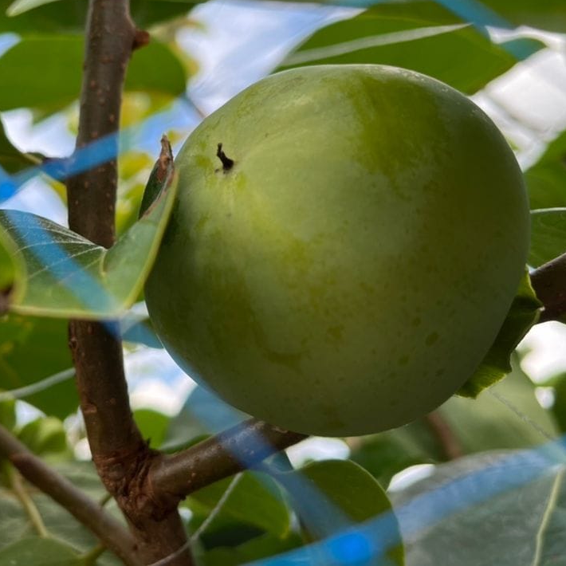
Input: What distance separates the green persimmon fruit at 340,249 from the camera?
a: 257 mm
b: 138 mm
Output: a
Input: Depth of the thick woody branch at 218,457 from the viewer?
a: 572 mm
b: 82 mm
c: 299 mm
d: 157 mm
Output: c
Input: How far back from the lens is the surface at 516,202?
a: 136 mm
b: 389 mm
c: 193 mm
d: 274 mm
Output: d
Input: The surface at 395,192 — depth?
a: 394 mm
b: 259 mm
Output: b
Input: How far does the surface at 414,256 lie from the point of view of this shot?
a: 367 mm
b: 260 mm
c: 131 mm
d: 184 mm
Output: b
